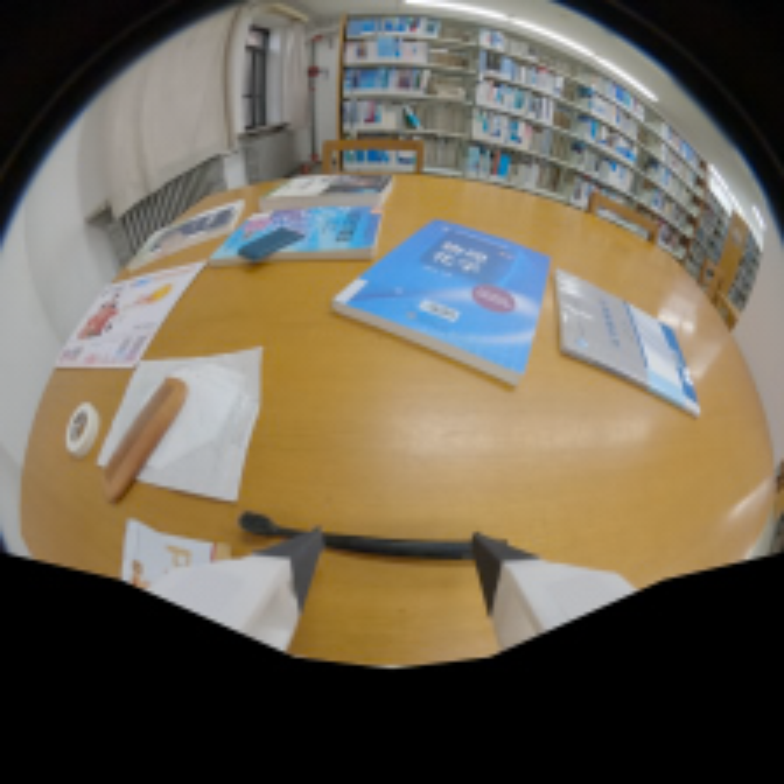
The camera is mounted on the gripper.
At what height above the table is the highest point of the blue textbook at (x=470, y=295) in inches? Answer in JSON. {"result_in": 0.6}
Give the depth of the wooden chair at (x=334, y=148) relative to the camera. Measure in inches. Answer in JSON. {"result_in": 32.8}
